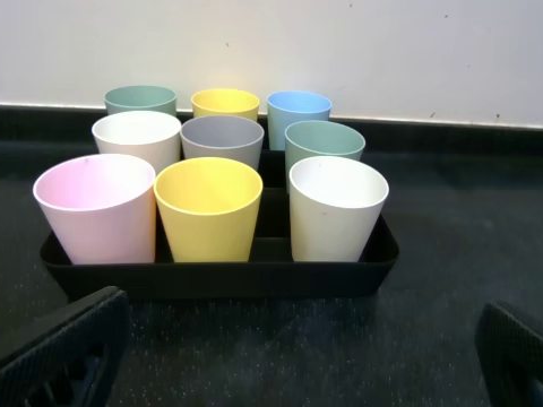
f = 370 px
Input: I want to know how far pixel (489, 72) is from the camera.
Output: 47.4 centimetres
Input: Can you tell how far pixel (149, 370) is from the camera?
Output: 23.3 centimetres
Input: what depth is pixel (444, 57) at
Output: 45.8 centimetres
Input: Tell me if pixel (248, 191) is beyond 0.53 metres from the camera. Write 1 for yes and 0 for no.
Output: 0
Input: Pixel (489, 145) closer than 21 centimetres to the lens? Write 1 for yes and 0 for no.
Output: 0
